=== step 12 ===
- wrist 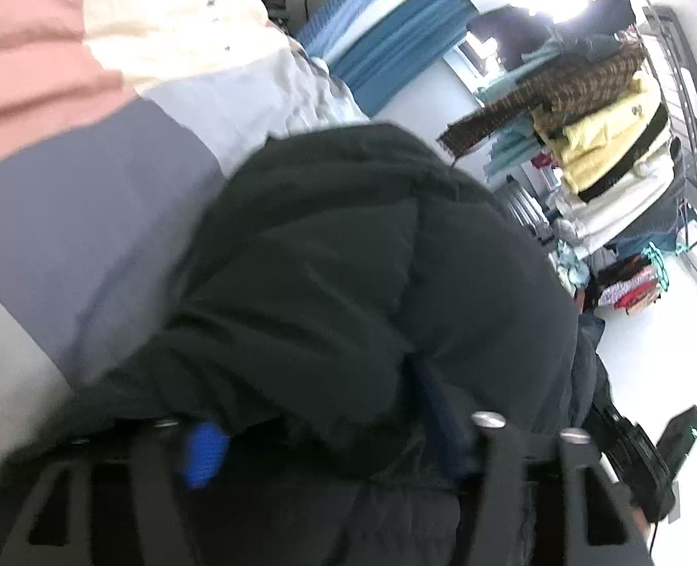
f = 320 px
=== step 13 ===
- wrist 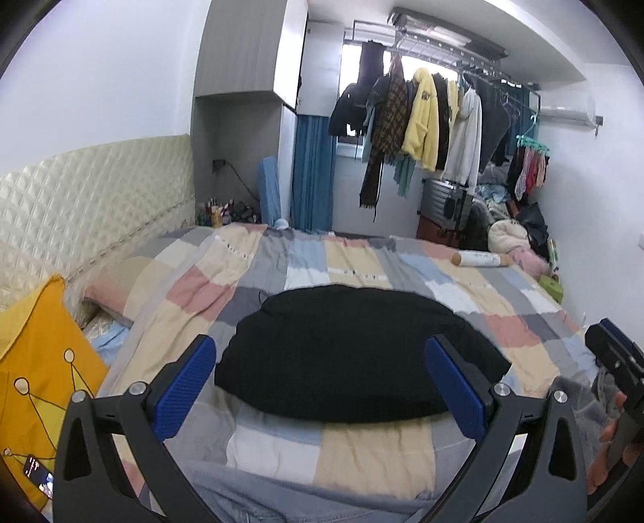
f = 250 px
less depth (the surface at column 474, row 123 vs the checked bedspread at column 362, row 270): the checked bedspread at column 362, row 270
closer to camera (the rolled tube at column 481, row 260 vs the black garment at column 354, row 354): the black garment
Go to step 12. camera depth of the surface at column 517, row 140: 1.356 metres
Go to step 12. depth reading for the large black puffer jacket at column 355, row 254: 0.119 metres
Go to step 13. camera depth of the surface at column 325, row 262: 0.955 metres
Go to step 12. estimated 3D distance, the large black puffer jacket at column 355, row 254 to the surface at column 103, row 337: 0.119 metres
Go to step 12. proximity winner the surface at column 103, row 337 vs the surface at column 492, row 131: the surface at column 103, row 337
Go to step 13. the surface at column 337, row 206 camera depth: 2.481 metres
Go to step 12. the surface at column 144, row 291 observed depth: 0.137 metres
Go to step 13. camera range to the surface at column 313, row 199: 2.328 metres
